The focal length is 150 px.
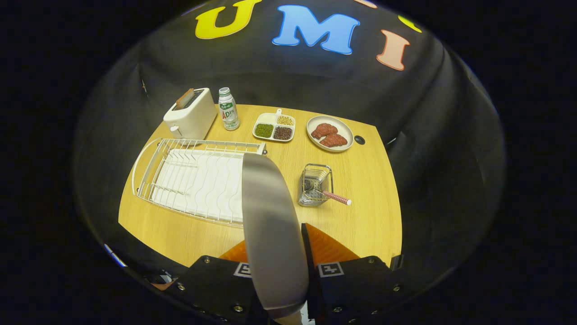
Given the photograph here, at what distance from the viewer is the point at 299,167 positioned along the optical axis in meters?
0.49

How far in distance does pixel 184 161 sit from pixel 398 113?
3.663 ft

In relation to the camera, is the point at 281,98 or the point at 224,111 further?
the point at 281,98

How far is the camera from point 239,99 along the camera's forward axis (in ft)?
2.17

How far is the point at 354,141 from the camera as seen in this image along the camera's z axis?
60.2cm

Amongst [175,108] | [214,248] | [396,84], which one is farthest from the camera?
[396,84]

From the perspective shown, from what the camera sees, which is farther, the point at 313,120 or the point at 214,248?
the point at 313,120

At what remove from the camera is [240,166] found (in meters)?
0.45

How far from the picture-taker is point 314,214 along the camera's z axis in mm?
402

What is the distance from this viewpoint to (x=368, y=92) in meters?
0.59

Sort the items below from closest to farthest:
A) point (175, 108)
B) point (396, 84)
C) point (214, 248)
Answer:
point (214, 248) → point (175, 108) → point (396, 84)

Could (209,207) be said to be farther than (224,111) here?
No

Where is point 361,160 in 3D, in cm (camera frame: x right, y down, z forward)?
(27.5, -3.6, 54.5)

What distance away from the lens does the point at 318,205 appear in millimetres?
403

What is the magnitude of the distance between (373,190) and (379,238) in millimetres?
201

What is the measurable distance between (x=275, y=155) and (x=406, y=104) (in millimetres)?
830

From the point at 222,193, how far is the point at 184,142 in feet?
0.86

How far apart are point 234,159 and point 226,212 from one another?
198 millimetres

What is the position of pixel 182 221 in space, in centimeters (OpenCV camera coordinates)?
(-33.0, 18.1, 32.1)

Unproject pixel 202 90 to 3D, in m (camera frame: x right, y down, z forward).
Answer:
(-0.362, -0.361, 0.428)

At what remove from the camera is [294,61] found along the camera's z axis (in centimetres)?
47.6

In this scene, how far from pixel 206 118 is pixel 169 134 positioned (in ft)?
0.75

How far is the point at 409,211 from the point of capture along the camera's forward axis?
28.19 inches
